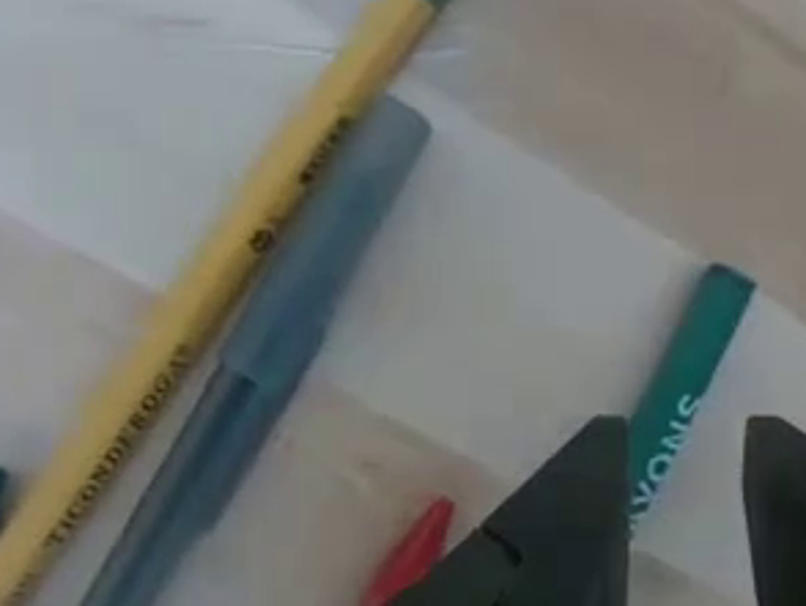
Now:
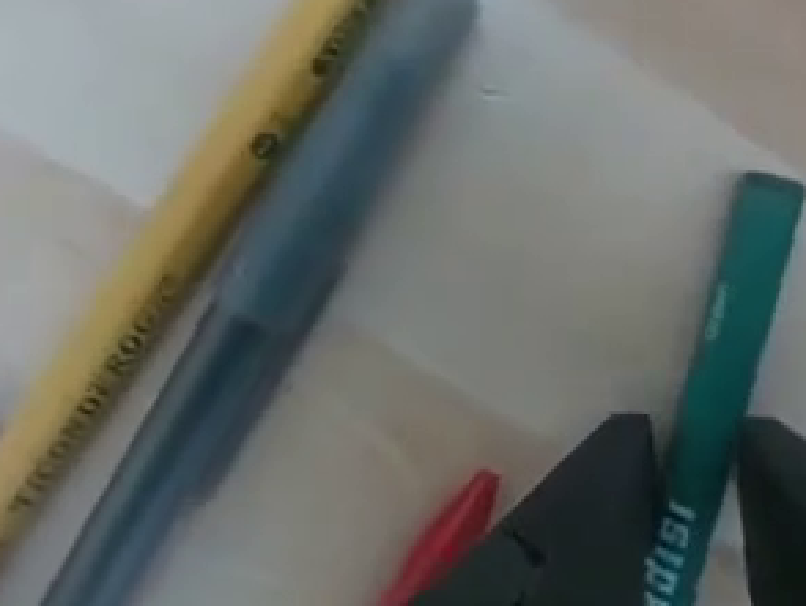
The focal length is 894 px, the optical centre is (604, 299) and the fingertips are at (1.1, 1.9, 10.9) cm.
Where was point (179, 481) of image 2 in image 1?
[190, 513]
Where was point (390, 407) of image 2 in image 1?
[361, 448]
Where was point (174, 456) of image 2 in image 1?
[186, 491]
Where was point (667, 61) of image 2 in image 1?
[578, 165]
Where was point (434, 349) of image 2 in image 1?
[398, 400]
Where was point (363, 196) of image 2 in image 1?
[340, 279]
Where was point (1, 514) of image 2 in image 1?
[37, 548]
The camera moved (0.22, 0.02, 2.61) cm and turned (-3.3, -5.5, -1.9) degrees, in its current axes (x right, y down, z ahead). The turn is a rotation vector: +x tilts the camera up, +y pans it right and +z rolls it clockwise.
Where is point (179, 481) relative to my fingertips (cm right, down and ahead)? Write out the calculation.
Match in image 1: (190, 513)
Lens distortion: small
With the camera's turn undone = (190, 513) rotated by (3.3, 5.5, 1.9) degrees = (288, 440)
Disparity in x = 288 - 179 = 109 px
Pixels from centre = 288 - 604 = -316 px
Depth = (focal length * move right - pixels from centre * move ahead) / disparity = (894 * 0.22 - (-316) * 2.61) / 109 = (196.68 - (-824.76)) / 109 = 1021.44 / 109 = 9.4 cm
Right of the camera = (x - centre x) * depth / focal length = (179 - 604) * 9.4 / 894 = -4.5 cm
Down from the camera = (y - centre y) * depth / focal length = (481 - 299) * 9.4 / 894 = 1.9 cm
Offset = (right, down, depth) - fingertips = (-4.5, 1.9, 9.4) - (1.1, 1.9, 10.9) = (-5.6, 0.0, -1.5) cm
Would the fingertips close on that exact spot? no
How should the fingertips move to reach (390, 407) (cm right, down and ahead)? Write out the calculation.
Match in image 1: (361, 448)
Lens distortion: small
With the camera's turn undone = (361, 448) rotated by (3.3, 5.5, 1.9) degrees = (449, 386)
Disparity in x = 449 - 390 = 59 px
Pixels from centre = 449 - 604 = -155 px
Depth = (focal length * move right - pixels from centre * move ahead) / disparity = (894 * 0.22 - (-155) * 2.61) / 59 = (196.68 - (-404.55)) / 59 = 601.23 / 59 = 10.2 cm
Right of the camera = (x - centre x) * depth / focal length = (390 - 604) * 10.2 / 894 = -2.4 cm
Down from the camera = (y - centre y) * depth / focal length = (407 - 299) * 10.2 / 894 = 1.2 cm
Offset = (right, down, depth) - fingertips = (-2.4, 1.2, 10.2) - (1.1, 1.9, 10.9) = (-3.5, -0.7, -0.7) cm
Would the fingertips close on that exact spot? maybe
